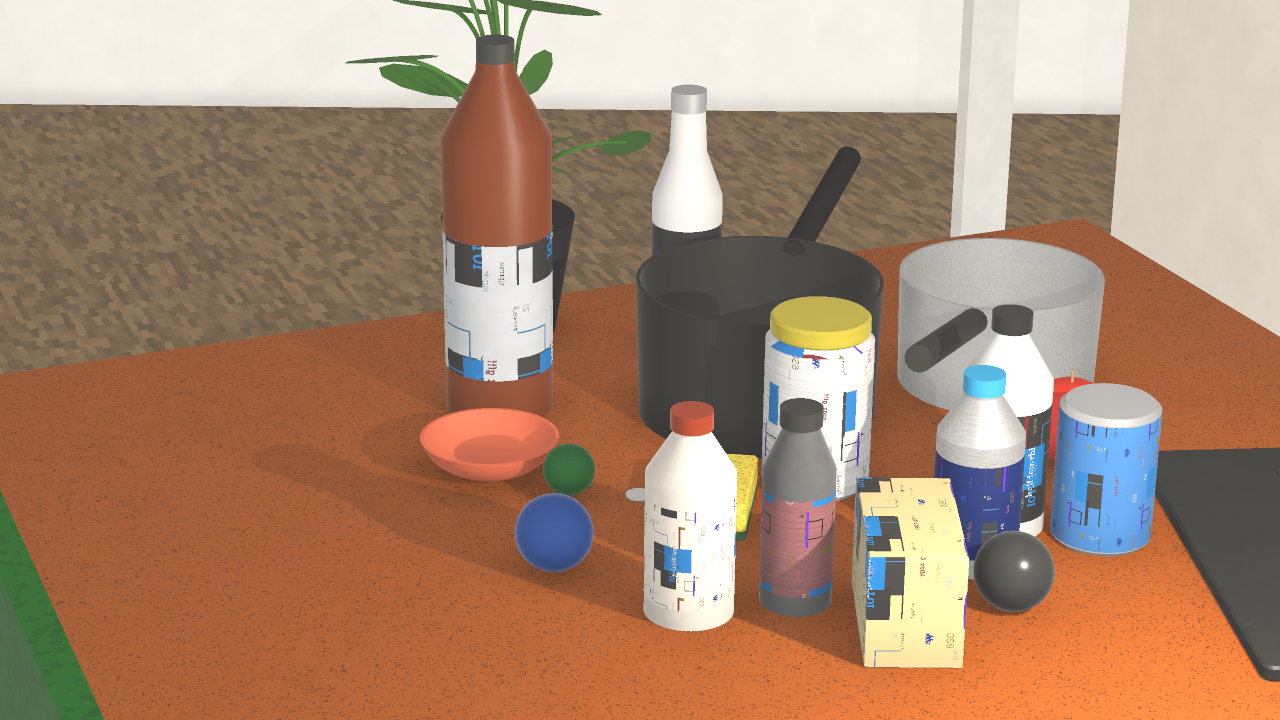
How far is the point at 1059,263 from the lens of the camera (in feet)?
7.52

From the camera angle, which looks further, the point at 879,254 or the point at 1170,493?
the point at 879,254

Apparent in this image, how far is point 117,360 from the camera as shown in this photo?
2.29 metres

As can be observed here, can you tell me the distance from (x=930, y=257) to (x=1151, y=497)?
40.2 cm

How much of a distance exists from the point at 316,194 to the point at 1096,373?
2.52 m

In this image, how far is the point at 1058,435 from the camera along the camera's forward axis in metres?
1.96

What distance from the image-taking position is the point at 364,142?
486.3cm

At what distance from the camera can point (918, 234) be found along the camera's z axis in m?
4.44

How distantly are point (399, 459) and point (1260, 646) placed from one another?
68.7cm

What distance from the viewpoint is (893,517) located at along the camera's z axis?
1.83 metres

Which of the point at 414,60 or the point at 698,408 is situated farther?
the point at 414,60

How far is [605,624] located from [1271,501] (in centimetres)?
53.3

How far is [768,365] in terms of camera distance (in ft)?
6.64

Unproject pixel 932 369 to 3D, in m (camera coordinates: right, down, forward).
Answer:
(0.241, 0.008, 2.205)

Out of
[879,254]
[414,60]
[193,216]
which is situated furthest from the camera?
[193,216]

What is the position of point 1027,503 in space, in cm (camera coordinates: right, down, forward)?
(28.6, 10.6, 197.7)

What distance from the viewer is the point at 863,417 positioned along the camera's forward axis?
2.03 metres
